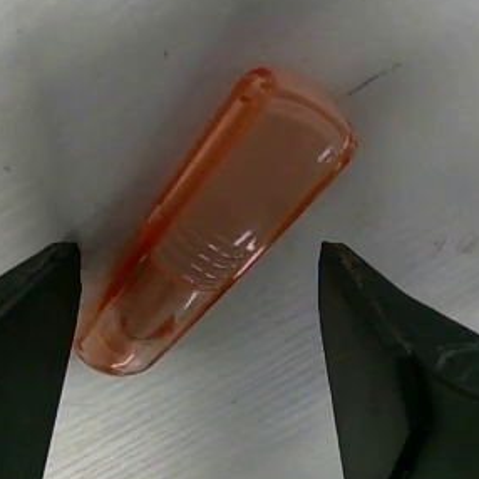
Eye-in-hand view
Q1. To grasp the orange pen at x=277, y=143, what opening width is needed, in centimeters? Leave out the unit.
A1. 2.5

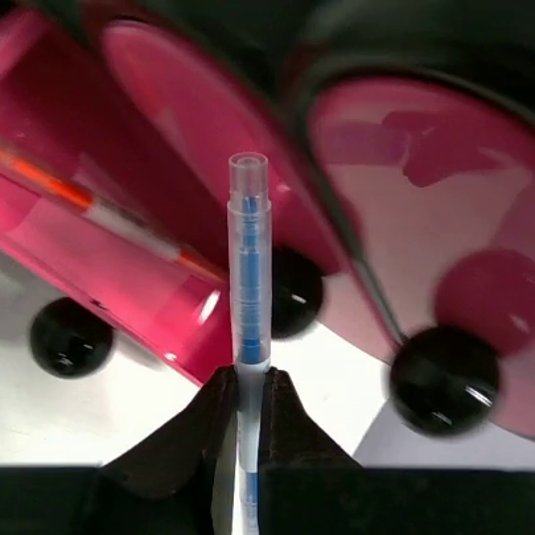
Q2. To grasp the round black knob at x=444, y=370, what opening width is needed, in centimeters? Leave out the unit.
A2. 2.7

